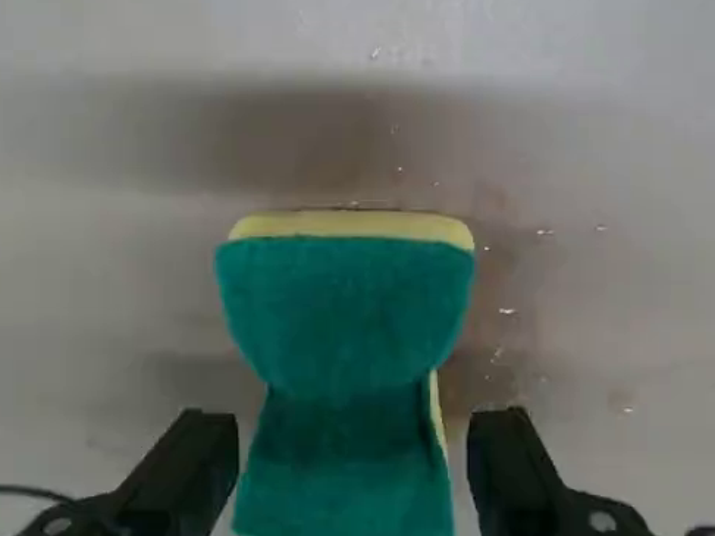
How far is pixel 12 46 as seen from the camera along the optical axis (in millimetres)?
163

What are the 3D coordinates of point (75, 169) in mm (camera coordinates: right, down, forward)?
(-85, -30, 175)

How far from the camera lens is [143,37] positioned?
0.527 feet

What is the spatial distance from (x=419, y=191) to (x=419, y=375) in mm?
55

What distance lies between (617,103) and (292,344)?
11.6 centimetres

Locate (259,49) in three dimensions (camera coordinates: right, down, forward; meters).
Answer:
(-0.028, -0.062, 0.160)

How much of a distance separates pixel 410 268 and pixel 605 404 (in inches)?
3.92

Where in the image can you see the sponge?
[342,379]

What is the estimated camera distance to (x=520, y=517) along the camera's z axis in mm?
100

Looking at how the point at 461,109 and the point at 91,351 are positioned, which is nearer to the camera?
the point at 461,109

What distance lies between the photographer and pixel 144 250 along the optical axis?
0.599ft

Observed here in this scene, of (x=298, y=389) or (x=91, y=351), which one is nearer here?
(x=298, y=389)

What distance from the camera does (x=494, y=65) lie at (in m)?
0.16

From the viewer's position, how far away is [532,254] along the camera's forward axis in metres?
0.18

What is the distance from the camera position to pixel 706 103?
15.9 cm

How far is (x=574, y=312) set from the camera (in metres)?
0.18

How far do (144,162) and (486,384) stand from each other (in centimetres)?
13.1
